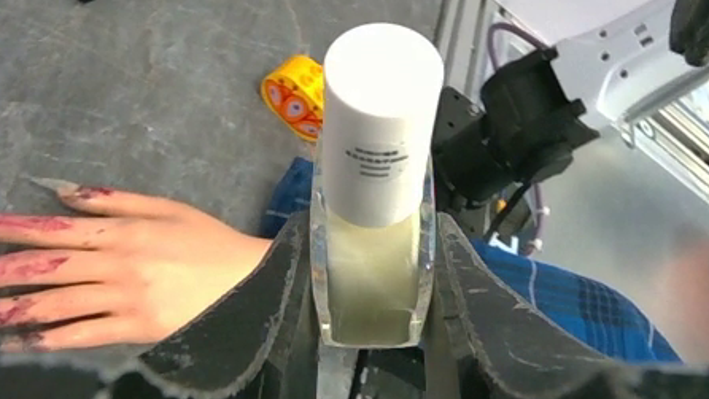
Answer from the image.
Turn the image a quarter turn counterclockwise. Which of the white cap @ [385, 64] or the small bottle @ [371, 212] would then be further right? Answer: the small bottle
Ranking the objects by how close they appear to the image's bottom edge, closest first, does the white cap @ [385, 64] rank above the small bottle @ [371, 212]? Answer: no
